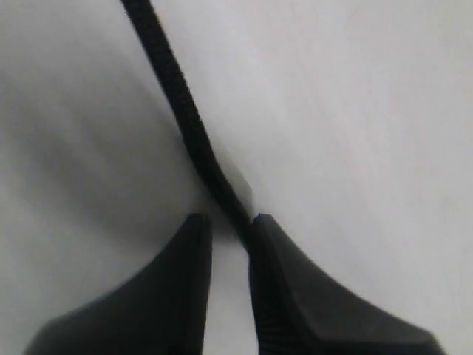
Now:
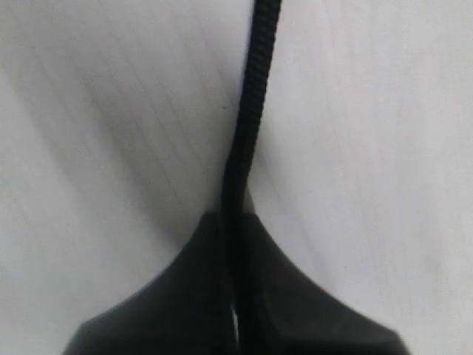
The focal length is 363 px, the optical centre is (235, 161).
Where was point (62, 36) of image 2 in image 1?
[20, 39]
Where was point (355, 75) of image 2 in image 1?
[301, 32]
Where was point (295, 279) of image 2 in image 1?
on the gripper
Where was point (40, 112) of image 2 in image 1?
[11, 119]
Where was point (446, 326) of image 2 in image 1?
[430, 249]
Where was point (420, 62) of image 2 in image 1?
[354, 10]
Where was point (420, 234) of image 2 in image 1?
[388, 167]
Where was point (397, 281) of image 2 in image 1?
[378, 216]
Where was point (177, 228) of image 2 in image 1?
[167, 209]
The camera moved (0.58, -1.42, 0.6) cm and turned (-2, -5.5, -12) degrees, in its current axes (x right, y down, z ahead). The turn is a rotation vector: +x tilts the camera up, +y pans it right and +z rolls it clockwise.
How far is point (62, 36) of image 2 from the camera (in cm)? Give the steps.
Same point in image 1: (20, 39)
Lens distortion: small
With the camera's turn undone = (20, 39) rotated by (2, 5.5, 12) degrees = (92, -6)
Disparity in y = -6 − 36 = -42 px
Pixels from centre = -6 − 161 = -167 px
Depth = (focal length × move down − pixels from centre × move ahead) / disparity = (363 × (-1.42) − (-167) × 0.6) / (-42) = (-515.46 − (-100.2)) / (-42) = -415.26 / (-42) = 9.9 cm
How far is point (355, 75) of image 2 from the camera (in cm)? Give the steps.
Same point in image 1: (301, 32)
Lens distortion: small
With the camera's turn undone = (301, 32) rotated by (2, 5.5, 12) degrees = (367, 35)
Disparity in y = 35 − 75 = -40 px
Pixels from centre = 35 − 161 = -126 px
Depth = (focal length × move down − pixels from centre × move ahead) / disparity = (363 × (-1.42) − (-126) × 0.6) / (-40) = (-515.46 − (-75.6)) / (-40) = -439.86 / (-40) = 11.0 cm
